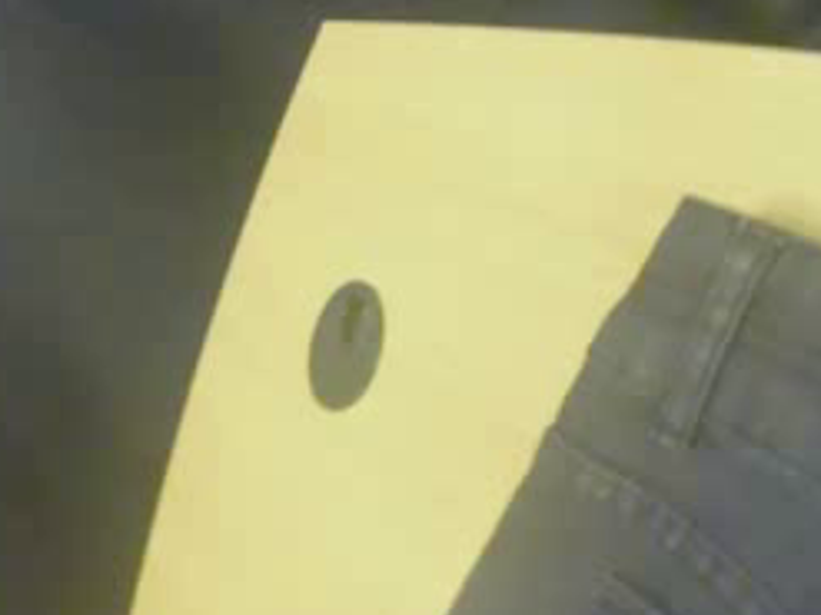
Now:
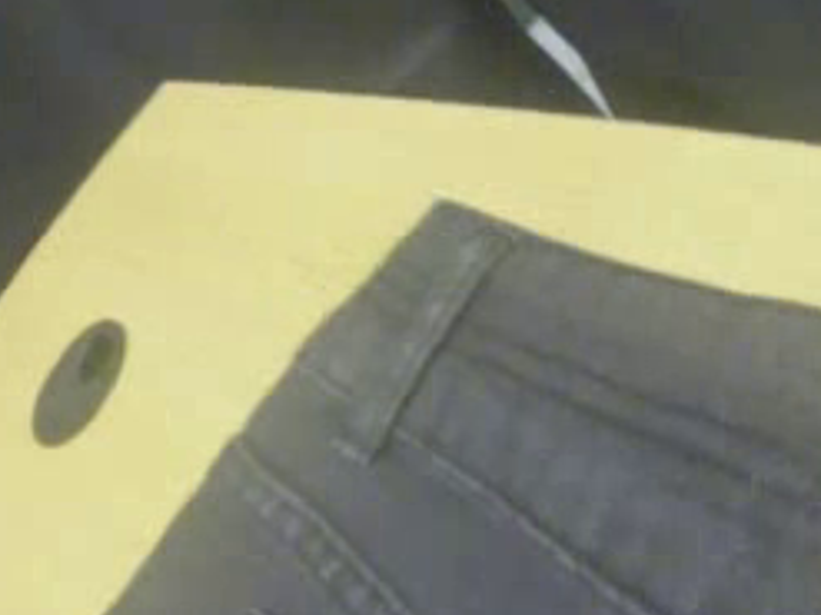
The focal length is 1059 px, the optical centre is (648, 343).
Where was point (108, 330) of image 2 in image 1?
[358, 291]
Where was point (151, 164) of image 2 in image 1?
[341, 110]
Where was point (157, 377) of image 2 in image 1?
[426, 336]
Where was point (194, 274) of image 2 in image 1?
[430, 228]
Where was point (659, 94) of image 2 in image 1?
out of view
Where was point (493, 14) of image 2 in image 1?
out of view
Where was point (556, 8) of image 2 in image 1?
out of view
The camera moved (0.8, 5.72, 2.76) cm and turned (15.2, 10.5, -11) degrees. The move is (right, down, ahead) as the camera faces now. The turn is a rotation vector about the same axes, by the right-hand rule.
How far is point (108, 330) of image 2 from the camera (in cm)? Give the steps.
Same point in image 1: (358, 291)
Lens distortion: too large to triangulate
Estimated depth ≈ 32.6 cm
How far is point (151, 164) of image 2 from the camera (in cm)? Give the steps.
Same point in image 1: (341, 110)
Lens distortion: too large to triangulate
Estimated depth ≈ 38.7 cm
